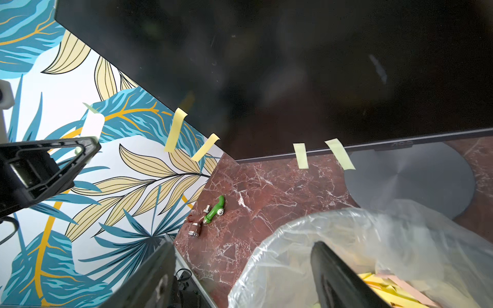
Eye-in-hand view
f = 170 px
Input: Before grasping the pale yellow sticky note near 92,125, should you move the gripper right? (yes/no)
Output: No
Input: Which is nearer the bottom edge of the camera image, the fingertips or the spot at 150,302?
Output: The spot at 150,302
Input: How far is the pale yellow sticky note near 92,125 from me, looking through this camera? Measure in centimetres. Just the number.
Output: 20.9
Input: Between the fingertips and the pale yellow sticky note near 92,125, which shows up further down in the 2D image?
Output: The fingertips
